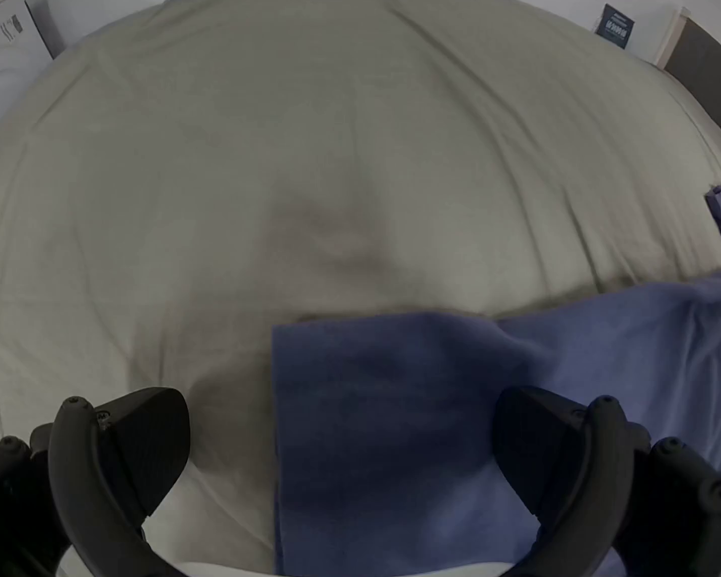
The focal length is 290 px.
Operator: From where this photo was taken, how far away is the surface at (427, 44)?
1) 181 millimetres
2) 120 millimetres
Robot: 1) 181 millimetres
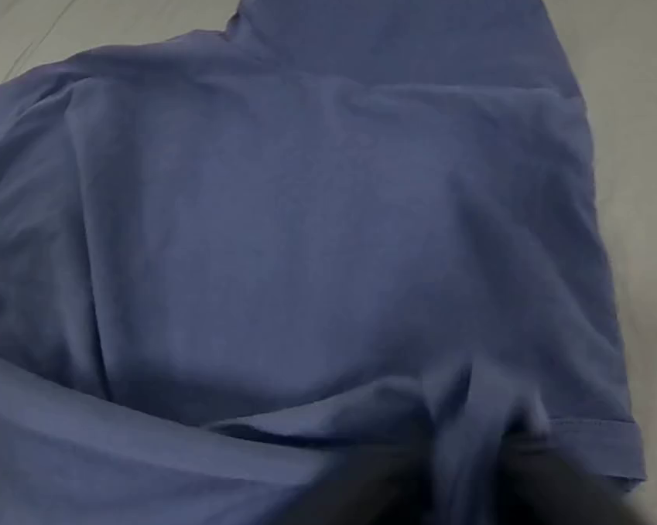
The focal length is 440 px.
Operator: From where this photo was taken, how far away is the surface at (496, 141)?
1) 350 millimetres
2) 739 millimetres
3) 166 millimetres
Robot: 3) 166 millimetres
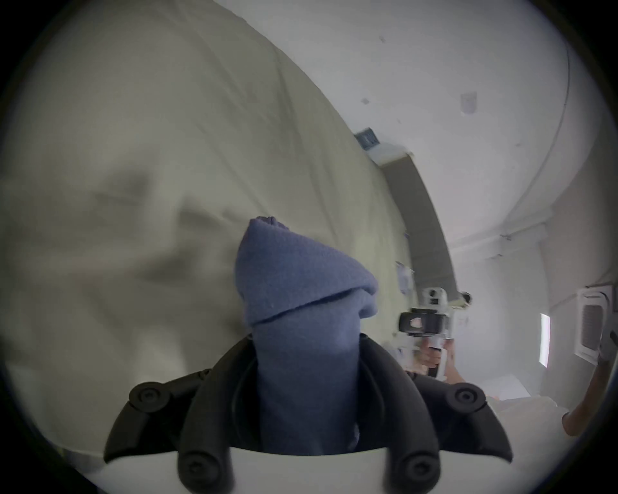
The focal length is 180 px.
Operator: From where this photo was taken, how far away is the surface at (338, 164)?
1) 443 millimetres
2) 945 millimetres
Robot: 1) 443 millimetres
